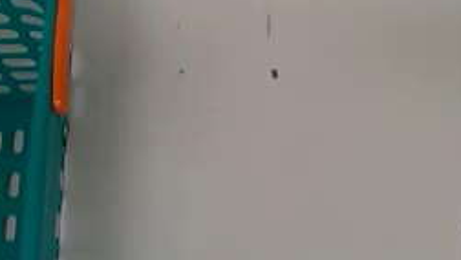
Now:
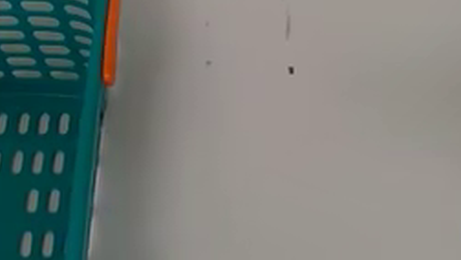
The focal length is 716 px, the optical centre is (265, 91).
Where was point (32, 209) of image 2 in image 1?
[10, 237]
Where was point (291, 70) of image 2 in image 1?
[274, 73]
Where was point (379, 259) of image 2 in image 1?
out of view
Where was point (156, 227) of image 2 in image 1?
out of view
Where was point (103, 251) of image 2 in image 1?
out of view
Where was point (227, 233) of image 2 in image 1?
out of view
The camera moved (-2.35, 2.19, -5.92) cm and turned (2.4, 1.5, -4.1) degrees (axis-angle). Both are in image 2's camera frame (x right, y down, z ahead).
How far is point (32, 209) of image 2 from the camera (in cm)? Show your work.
Match in image 1: (10, 237)
Lens distortion: small
Without the rotation = (10, 237) rotated by (-2.4, -1.5, 4.1) degrees = (-25, 250)
Disparity in x = -25 - 32 = -57 px
Pixels from centre = -25 - 265 = -290 px
Depth = (focal length × move right - pixels from centre × move ahead) / disparity = (716 × (-2.35) - (-290) × (-5.92)) / (-57) = (-1682.6 - 1716.8) / (-57) = -3399.4 / (-57) = 59.6 cm
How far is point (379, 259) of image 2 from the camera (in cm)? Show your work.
Match in image 1: out of view, so can't triangulate
Depth ≈ 44.3 cm
